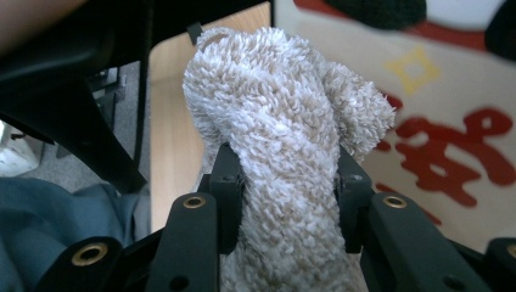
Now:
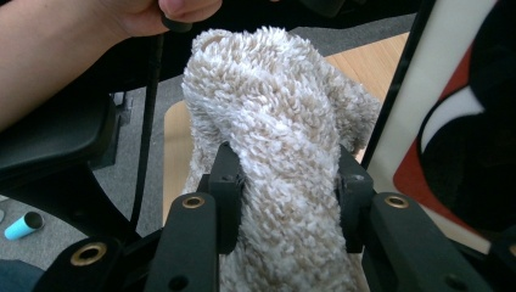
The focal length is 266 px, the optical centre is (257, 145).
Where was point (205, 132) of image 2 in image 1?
moved
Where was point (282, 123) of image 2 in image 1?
moved
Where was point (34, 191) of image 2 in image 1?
[36, 113]
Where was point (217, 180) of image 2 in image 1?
on the gripper
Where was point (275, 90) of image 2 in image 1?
moved
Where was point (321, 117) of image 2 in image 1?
moved
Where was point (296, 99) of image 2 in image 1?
moved
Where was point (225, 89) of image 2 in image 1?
moved
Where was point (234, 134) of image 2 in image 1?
moved
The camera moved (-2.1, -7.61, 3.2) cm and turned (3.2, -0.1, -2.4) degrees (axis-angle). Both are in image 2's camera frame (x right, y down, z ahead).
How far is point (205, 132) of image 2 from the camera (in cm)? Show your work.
Same point in image 1: it moved, so can't triangulate
Estimated depth ≈ 11.1 cm
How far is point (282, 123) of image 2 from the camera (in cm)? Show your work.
Same point in image 1: it moved, so can't triangulate
Estimated depth ≈ 8.3 cm
